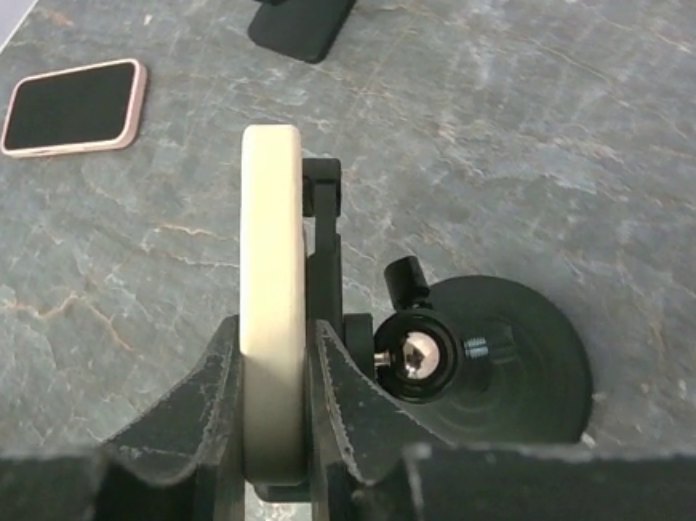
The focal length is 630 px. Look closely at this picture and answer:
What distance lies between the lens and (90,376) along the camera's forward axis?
17.69 inches

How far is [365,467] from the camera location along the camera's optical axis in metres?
0.07

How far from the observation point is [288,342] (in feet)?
0.38

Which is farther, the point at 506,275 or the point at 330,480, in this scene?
the point at 506,275

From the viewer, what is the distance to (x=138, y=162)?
47.8 cm

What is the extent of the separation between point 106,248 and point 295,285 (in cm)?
39.6

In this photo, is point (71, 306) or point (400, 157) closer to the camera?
point (400, 157)

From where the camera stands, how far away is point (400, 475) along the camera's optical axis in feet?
0.13

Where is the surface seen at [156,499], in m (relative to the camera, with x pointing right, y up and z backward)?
(-0.013, -0.017, -0.043)

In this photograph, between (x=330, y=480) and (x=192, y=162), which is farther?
(x=192, y=162)

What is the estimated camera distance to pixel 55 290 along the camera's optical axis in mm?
482

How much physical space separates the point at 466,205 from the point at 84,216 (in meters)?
0.30

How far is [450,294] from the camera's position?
35.2 centimetres

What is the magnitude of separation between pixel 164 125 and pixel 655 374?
1.215 feet

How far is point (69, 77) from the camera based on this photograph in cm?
51.6

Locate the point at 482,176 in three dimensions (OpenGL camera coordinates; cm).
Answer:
(7.8, 4.9, -37.3)

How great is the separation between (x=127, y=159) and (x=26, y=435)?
22.9 cm
